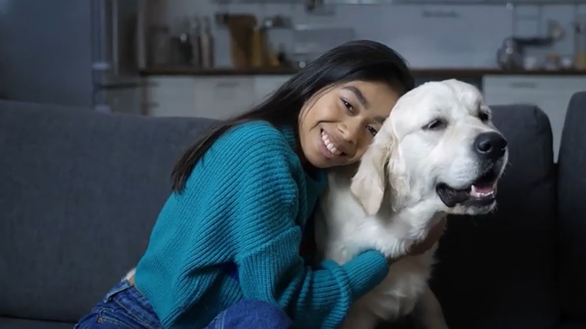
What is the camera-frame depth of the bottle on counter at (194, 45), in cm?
470.7
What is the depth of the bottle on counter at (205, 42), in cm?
470.3
